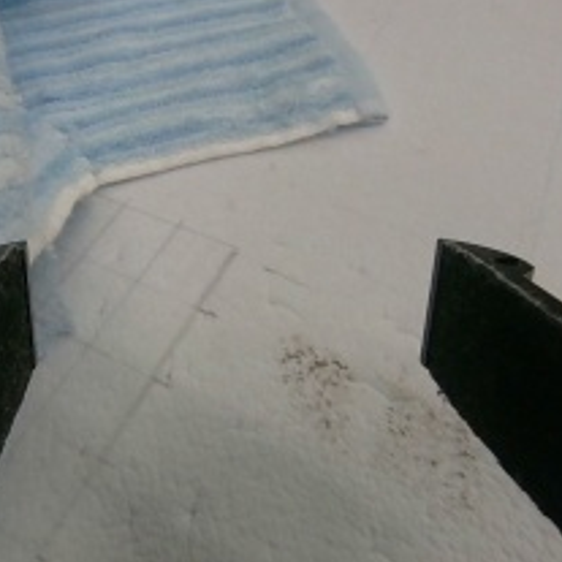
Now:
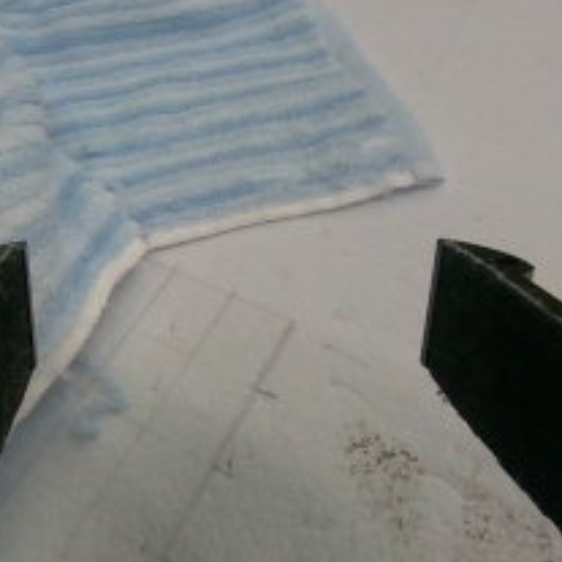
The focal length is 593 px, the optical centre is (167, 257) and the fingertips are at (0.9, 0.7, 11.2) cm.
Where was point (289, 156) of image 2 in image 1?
[239, 97]
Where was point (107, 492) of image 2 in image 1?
[51, 403]
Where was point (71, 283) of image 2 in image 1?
[21, 214]
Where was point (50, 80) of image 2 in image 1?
[9, 32]
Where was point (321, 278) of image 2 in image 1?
[265, 208]
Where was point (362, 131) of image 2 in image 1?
[310, 72]
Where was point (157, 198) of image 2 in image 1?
[109, 137]
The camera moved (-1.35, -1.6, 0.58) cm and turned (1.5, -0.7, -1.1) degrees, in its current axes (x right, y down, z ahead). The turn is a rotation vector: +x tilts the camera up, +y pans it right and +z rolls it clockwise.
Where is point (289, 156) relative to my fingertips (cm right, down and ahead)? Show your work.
In image 1: (239, 97)
Lens distortion: small
With the camera's turn undone = (239, 97) rotated by (-1.5, 0.7, 1.1) degrees = (249, 115)
Disparity in y = 115 - 156 = -41 px
Pixels from centre = 115 - 257 = -142 px
Depth = (focal length * move down - pixels from centre * move ahead) / disparity = (593 * (-1.6) - (-142) * 0.58) / (-41) = (-948.8 - (-82.36)) / (-41) = -866.44 / (-41) = 21.1 cm
Right of the camera = (x - centre x) * depth / focal length = (289 - 167) * 21.1 / 593 = 4.3 cm
Down from the camera = (y - centre y) * depth / focal length = (156 - 257) * 21.1 / 593 = -3.6 cm
Offset = (right, down, depth) - fingertips = (4.3, -3.6, 21.1) - (0.9, 0.7, 11.2) = (3.4, -4.3, 9.9) cm
Would closing now pinch that exact spot? no
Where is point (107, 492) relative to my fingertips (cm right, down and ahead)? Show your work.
In image 1: (51, 403)
Lens distortion: small
With the camera's turn undone = (51, 403) rotated by (-1.5, 0.7, 1.1) degrees = (55, 417)
Disparity in y = 417 - 492 = -75 px
Pixels from centre = 417 - 257 = 160 px
Depth = (focal length * move down - pixels from centre * move ahead) / disparity = (593 * (-1.6) - 160 * 0.58) / (-75) = (-948.8 - 92.8) / (-75) = -1041.6 / (-75) = 13.9 cm
Right of the camera = (x - centre x) * depth / focal length = (107 - 167) * 13.9 / 593 = -1.4 cm
Down from the camera = (y - centre y) * depth / focal length = (492 - 257) * 13.9 / 593 = 5.5 cm
Offset = (right, down, depth) - fingertips = (-1.4, 5.5, 13.9) - (0.9, 0.7, 11.2) = (-2.3, 4.8, 2.7) cm
Would closing now pinch that exact spot? no
